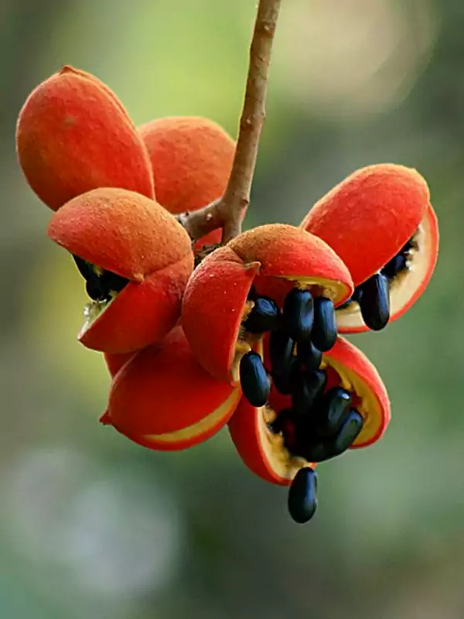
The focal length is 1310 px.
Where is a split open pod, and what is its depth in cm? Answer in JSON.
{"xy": [311, 422], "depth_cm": 40.9}
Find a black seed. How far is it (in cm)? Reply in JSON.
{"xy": [303, 495], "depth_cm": 40.8}
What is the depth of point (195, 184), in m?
0.449
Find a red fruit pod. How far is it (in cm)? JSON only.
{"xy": [234, 285], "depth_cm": 37.0}
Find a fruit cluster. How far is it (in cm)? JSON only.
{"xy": [230, 295], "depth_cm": 37.1}
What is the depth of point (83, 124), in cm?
41.1
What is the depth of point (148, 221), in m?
0.390
